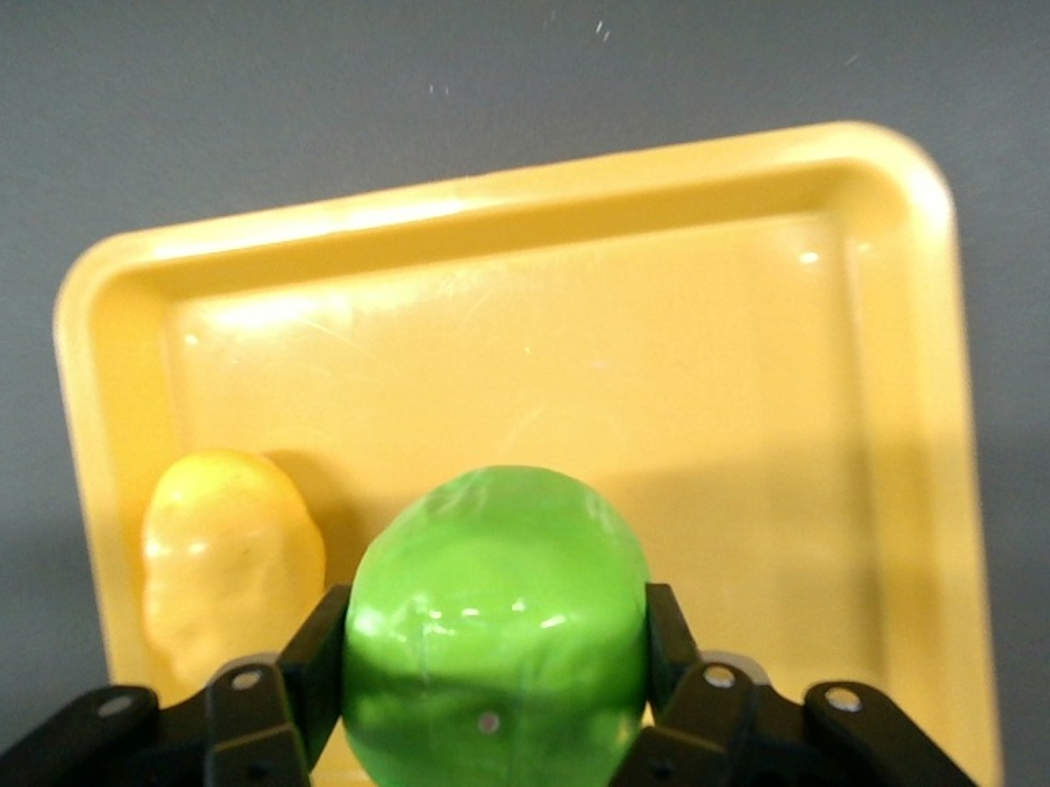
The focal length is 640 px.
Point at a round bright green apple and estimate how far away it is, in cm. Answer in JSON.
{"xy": [494, 648], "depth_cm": 11.4}
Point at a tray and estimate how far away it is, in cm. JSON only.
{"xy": [542, 230], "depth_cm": 24.5}
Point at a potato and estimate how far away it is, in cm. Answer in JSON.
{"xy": [232, 566], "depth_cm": 21.7}
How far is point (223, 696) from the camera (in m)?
0.11
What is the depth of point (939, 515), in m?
0.22
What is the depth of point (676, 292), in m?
0.25
